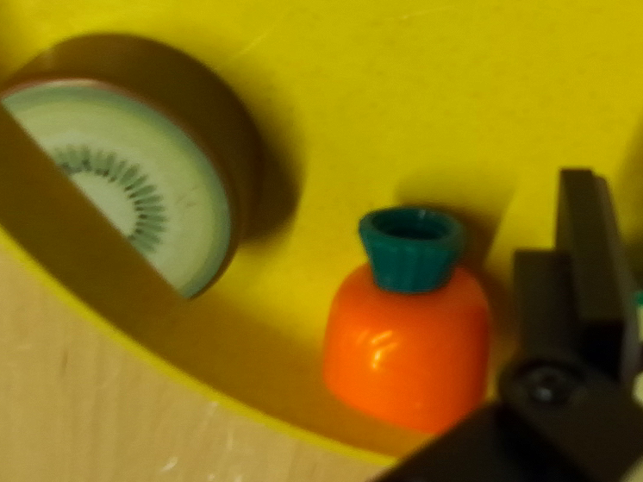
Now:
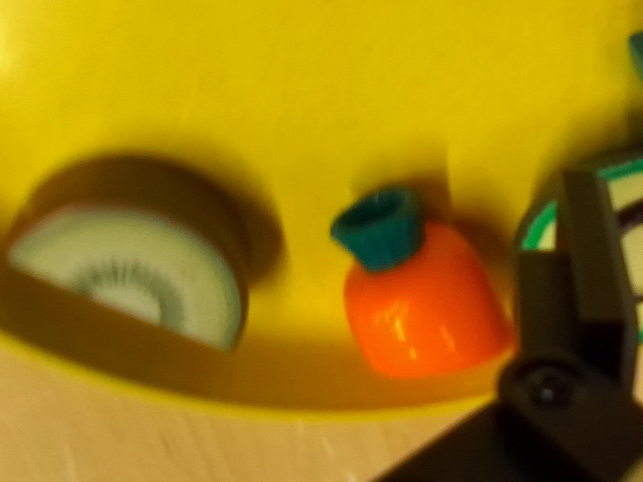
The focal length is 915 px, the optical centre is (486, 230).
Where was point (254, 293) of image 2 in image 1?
[241, 252]
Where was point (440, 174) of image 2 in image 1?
[492, 221]
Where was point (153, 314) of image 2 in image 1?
[127, 226]
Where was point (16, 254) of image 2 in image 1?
[11, 100]
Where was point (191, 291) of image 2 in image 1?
[178, 221]
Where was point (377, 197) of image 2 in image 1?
[421, 214]
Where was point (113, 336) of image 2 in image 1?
[70, 232]
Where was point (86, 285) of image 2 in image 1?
[71, 165]
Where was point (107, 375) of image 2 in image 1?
[45, 270]
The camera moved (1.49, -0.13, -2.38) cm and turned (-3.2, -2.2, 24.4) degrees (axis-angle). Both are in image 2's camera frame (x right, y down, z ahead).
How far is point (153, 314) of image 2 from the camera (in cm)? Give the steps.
In image 1: (127, 226)
Lens distortion: small
With the camera's turn undone = (127, 226) rotated by (3.2, 2.2, -24.4) degrees = (186, 316)
Disparity in x = 186 - 153 = 33 px
Pixels from centre = 186 - 486 = -300 px
Depth = (focal length × move right - pixels from centre × move ahead) / disparity = (915 × 1.49 - (-300) × (-2.38)) / 33 = (1363.35 - 714) / 33 = 649.35 / 33 = 19.7 cm
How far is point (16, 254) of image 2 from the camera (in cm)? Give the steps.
In image 1: (11, 100)
Lens distortion: small
With the camera's turn undone = (11, 100) rotated by (3.2, 2.2, -24.4) degrees = (31, 250)
Disparity in x = 31 - 16 = 15 px
Pixels from centre = 31 - 486 = -455 px
Depth = (focal length × move right - pixels from centre × move ahead) / disparity = (915 × 1.49 - (-455) × (-2.38)) / 15 = (1363.35 - 1082.9) / 15 = 280.45 / 15 = 18.7 cm
